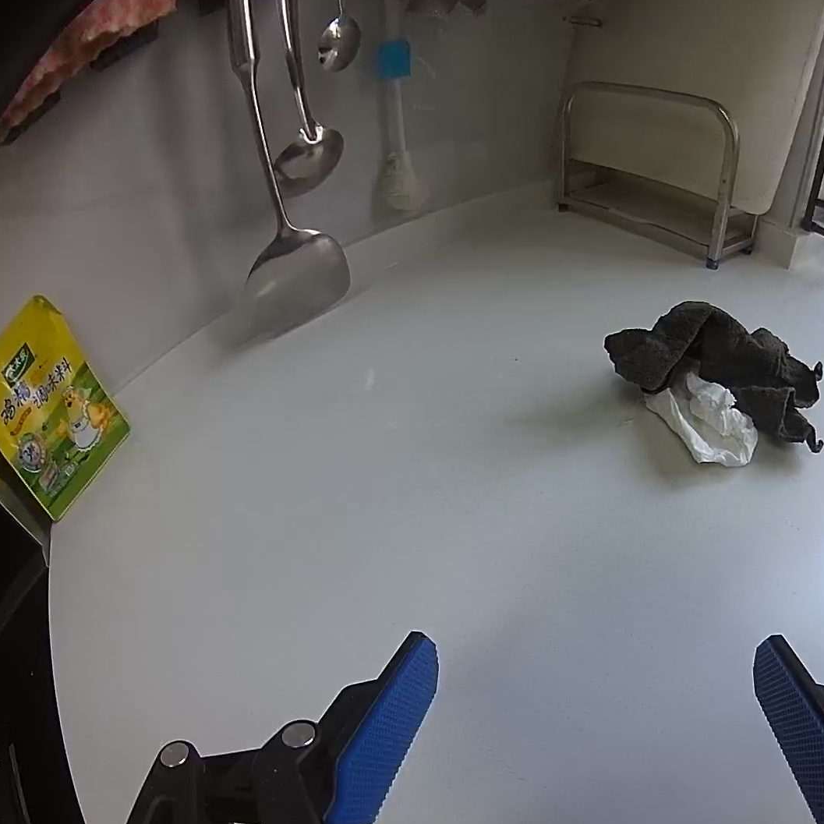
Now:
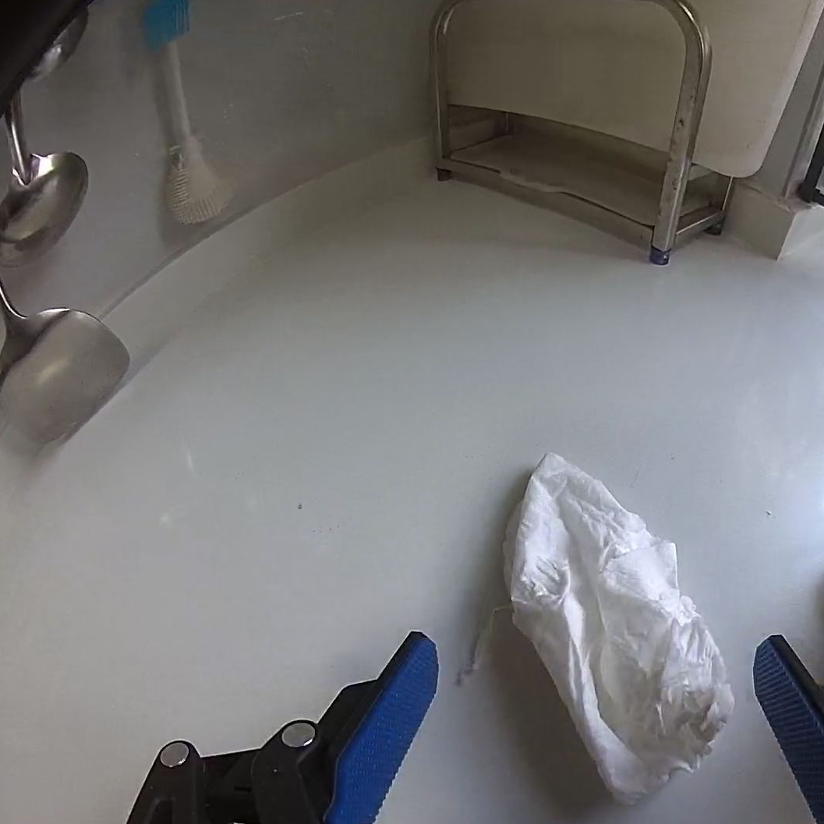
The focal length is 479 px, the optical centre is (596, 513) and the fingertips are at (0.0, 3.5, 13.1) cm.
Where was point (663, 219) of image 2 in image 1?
[714, 241]
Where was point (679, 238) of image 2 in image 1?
[724, 254]
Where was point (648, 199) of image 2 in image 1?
[703, 229]
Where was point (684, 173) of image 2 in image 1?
[726, 213]
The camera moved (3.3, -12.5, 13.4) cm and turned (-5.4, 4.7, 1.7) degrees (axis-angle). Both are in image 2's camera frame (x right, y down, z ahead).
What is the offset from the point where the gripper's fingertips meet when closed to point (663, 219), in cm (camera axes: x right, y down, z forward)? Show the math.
Match in image 1: (714, 241)
Lens distortion: too large to triangulate
Depth ~ 23.0 cm
Right of the camera ~ 3.8 cm
Down from the camera ~ -16.5 cm
From the fingertips = (right, down, depth) - fingertips = (3.8, -16.5, 23.0) - (0.0, 3.5, 13.1) = (3.8, -20.0, 9.9) cm
Between the fingers? no
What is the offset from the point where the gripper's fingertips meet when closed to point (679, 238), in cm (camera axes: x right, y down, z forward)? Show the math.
Match in image 1: (724, 254)
Lens distortion: too large to triangulate
Depth ~ 25.0 cm
Right of the camera ~ 5.0 cm
Down from the camera ~ -16.4 cm
From the fingertips = (right, down, depth) - fingertips = (5.0, -16.4, 25.0) - (0.0, 3.5, 13.1) = (5.0, -19.9, 11.9) cm
Between the fingers? no
